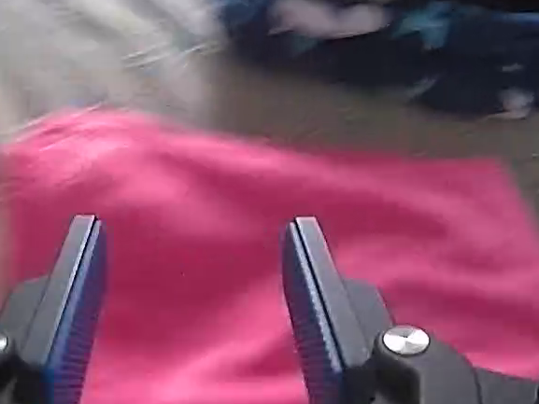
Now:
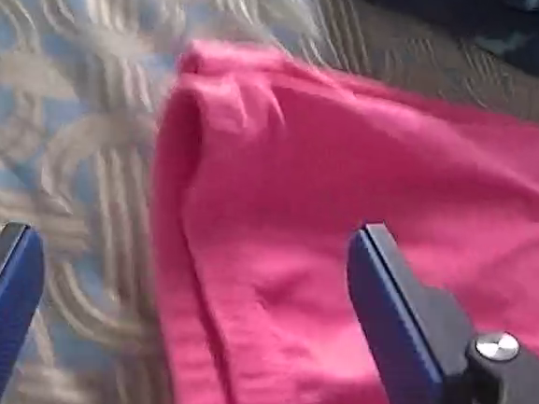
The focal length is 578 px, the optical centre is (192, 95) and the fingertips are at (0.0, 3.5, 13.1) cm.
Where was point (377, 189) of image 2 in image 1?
[258, 232]
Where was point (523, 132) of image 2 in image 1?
[433, 168]
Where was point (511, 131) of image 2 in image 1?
[417, 168]
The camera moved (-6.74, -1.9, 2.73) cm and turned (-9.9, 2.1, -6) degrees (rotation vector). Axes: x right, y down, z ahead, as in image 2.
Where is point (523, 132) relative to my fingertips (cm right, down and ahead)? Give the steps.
In image 1: (433, 168)
Lens distortion: too large to triangulate
Depth by eye ≈ 28.1 cm
Right of the camera ≈ 18.3 cm
Down from the camera ≈ 2.1 cm
From the fingertips = (right, down, depth) − fingertips = (18.3, 2.1, 28.1) − (0.0, 3.5, 13.1) = (18.3, -1.4, 15.0) cm
Between the fingers? no
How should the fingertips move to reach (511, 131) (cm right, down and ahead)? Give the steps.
In image 1: (417, 168)
Lens distortion: too large to triangulate
Depth by eye ≈ 27.6 cm
Right of the camera ≈ 17.2 cm
Down from the camera ≈ 1.9 cm
From the fingertips = (right, down, depth) − fingertips = (17.2, 1.9, 27.6) − (0.0, 3.5, 13.1) = (17.2, -1.6, 14.5) cm
Between the fingers? no
